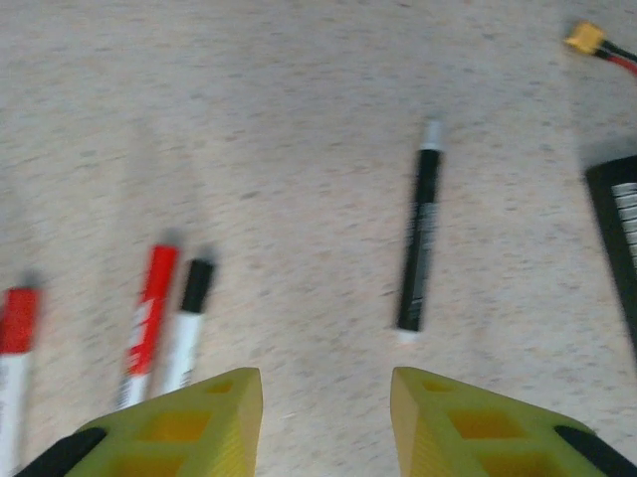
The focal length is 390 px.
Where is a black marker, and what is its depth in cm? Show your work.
Position in the image: (421, 226)
Opposite edges: (407, 340), (433, 121)
Span in pixels = √((433 − 407)² + (340 − 121)²) = 221 px
Physical span ≈ 13.6 cm
Distance = focal length × physical span ÷ span in pixels = 390 × 13.6 ÷ 221 = 24.0 cm
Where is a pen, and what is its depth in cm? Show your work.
Position in the image: (149, 315)
Opposite edges: (132, 324), (159, 330)
Span in pixels = √((159 − 132)² + (330 − 324)²) = 28 px
Physical span ≈ 1.5 cm
Distance = focal length × physical span ÷ span in pixels = 390 × 1.5 ÷ 28 = 20.9 cm
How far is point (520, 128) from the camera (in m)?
0.241
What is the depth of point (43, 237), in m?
0.243
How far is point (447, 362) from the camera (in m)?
0.231
